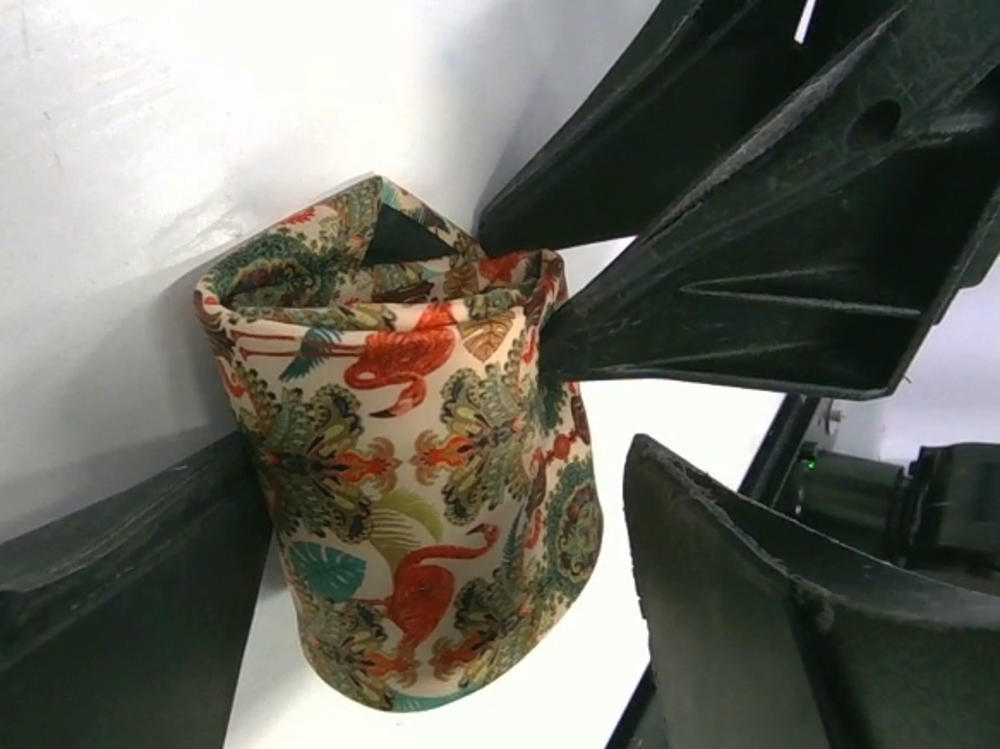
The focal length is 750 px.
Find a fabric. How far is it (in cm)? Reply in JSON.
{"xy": [419, 443], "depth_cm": 11.8}
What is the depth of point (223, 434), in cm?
14.4
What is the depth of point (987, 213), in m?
0.133
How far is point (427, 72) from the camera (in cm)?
17.5
